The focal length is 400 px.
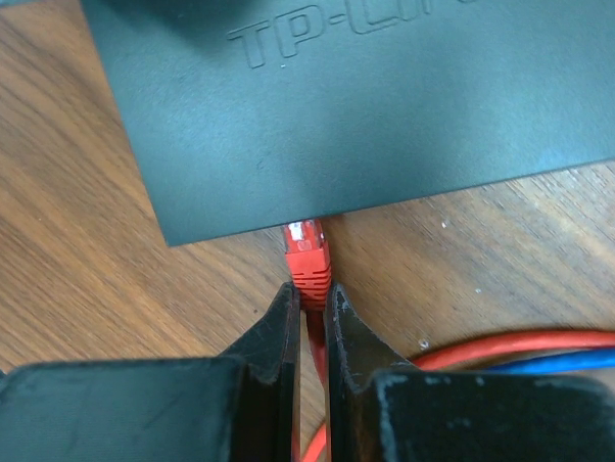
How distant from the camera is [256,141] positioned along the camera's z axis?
0.374 ft

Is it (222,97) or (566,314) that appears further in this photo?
(566,314)

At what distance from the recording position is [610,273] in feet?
0.416

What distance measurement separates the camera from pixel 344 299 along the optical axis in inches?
4.81

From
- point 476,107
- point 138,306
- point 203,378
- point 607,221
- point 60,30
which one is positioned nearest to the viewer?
point 203,378

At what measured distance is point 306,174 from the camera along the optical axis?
0.113 m

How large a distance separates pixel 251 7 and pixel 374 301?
10.2 cm

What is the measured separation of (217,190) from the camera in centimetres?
12.1

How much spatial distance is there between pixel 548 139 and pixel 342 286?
0.075 meters

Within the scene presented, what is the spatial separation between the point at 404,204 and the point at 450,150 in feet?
0.114

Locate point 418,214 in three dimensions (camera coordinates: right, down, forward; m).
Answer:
(0.038, -0.006, 0.136)

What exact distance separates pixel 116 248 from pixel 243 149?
0.086 metres

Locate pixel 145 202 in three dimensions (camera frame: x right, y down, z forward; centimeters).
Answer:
(-6.3, -1.1, 15.8)

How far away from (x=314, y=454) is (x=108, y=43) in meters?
0.173

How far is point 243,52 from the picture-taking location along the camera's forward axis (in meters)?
0.107

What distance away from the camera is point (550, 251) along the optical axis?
0.129m

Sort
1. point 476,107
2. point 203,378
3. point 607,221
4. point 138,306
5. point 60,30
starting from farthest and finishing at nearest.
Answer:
1. point 138,306
2. point 60,30
3. point 607,221
4. point 476,107
5. point 203,378

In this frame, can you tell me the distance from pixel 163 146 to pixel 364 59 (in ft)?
0.205

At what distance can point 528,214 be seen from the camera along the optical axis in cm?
12.7

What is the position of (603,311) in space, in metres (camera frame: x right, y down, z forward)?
(0.100, 0.027, 0.131)

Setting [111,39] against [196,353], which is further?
[196,353]

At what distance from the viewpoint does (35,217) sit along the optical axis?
0.567 feet

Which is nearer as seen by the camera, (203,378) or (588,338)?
(203,378)
